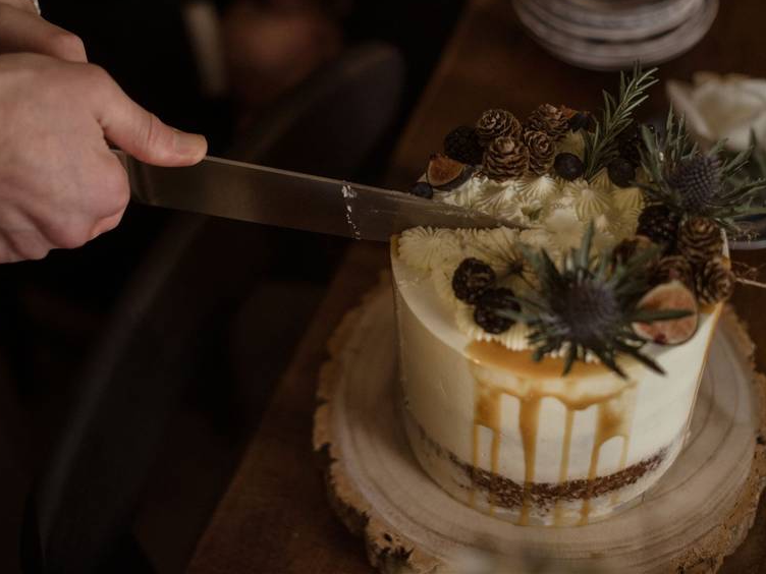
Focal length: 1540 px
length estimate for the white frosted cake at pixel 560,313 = 0.238 meters
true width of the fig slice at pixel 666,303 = 0.032 meters
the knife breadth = 0.030 meters
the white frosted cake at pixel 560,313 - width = 0.169 meters
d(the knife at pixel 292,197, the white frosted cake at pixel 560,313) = 0.182 meters
